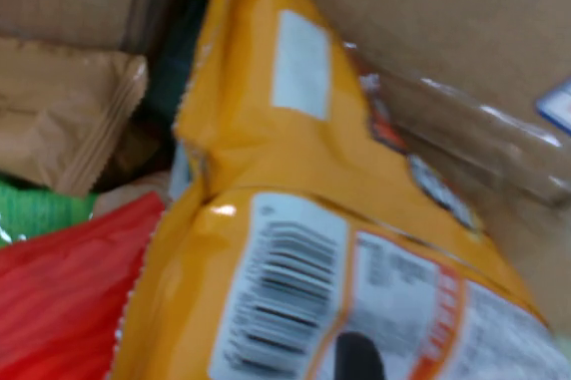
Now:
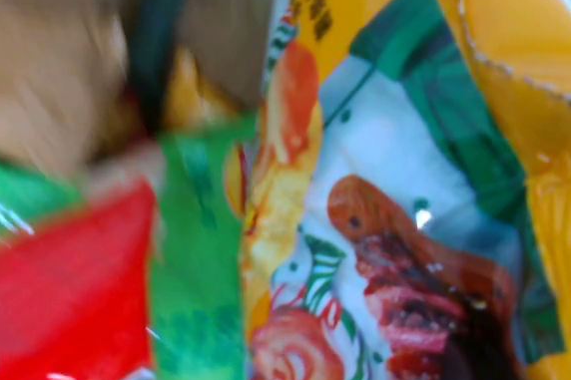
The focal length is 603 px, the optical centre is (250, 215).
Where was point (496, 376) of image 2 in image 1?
on the gripper
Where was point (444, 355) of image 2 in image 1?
on the gripper
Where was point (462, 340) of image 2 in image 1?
on the gripper
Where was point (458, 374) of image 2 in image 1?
on the gripper
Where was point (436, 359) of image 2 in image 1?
on the gripper
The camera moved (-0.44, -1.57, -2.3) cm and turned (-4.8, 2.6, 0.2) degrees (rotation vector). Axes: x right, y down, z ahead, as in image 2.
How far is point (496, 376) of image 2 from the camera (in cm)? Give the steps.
Same point in image 1: it moves with the camera, so can't triangulate
Estimated depth ≈ 9.6 cm
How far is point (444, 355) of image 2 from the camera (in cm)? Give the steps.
Same point in image 1: it moves with the camera, so can't triangulate
Estimated depth ≈ 10.6 cm
